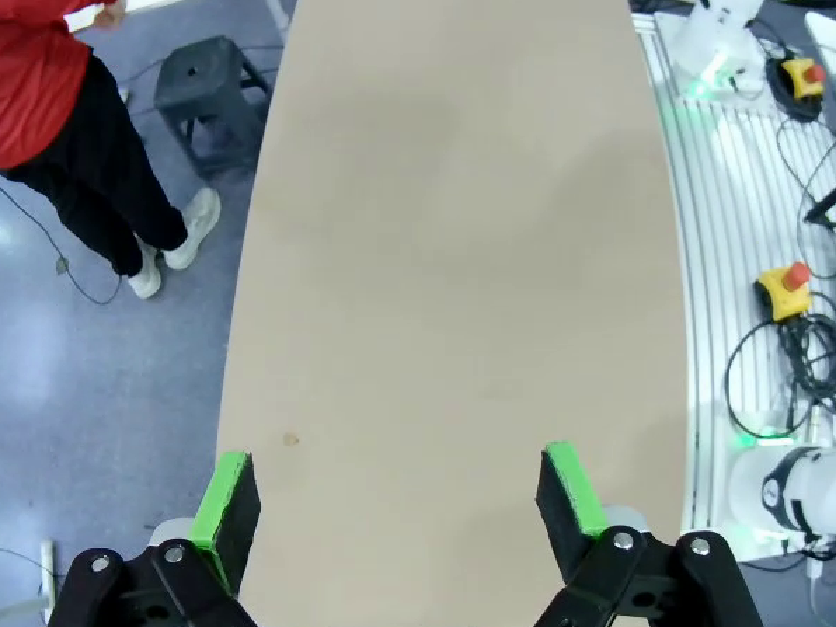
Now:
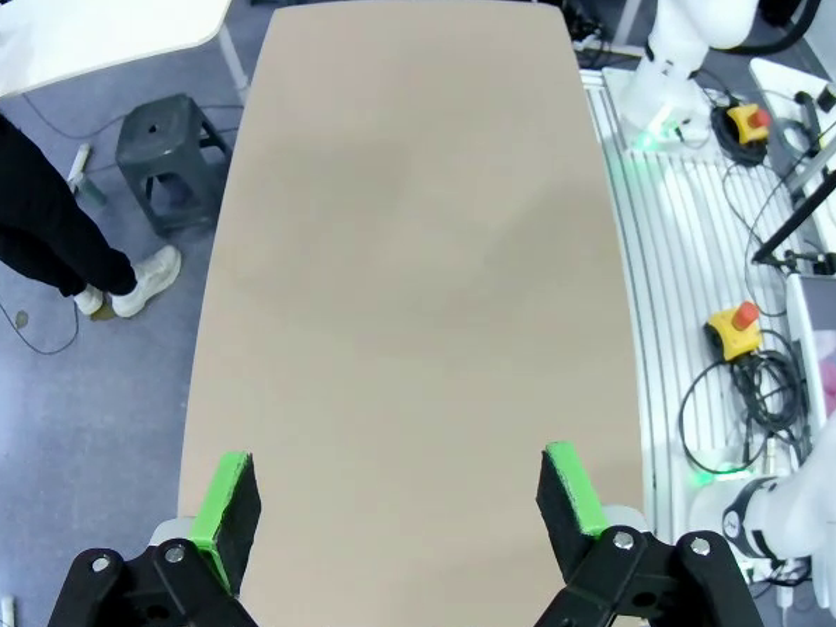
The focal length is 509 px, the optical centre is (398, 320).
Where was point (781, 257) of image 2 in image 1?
[834, 218]
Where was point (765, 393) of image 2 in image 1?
[811, 358]
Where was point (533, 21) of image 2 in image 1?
out of view
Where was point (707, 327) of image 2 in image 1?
[757, 285]
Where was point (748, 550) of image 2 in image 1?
[785, 521]
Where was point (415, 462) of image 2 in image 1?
[458, 411]
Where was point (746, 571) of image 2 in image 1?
[781, 542]
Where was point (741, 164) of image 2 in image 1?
[795, 119]
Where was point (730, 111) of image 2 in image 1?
[785, 64]
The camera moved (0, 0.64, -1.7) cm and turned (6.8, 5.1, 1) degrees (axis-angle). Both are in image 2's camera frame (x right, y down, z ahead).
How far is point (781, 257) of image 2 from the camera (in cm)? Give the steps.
In image 1: (834, 218)
Lens distortion: too large to triangulate
Estimated depth ≈ 82.7 cm
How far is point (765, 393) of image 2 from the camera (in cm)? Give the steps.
In image 1: (811, 358)
Lens distortion: too large to triangulate
Estimated depth ≈ 74.1 cm
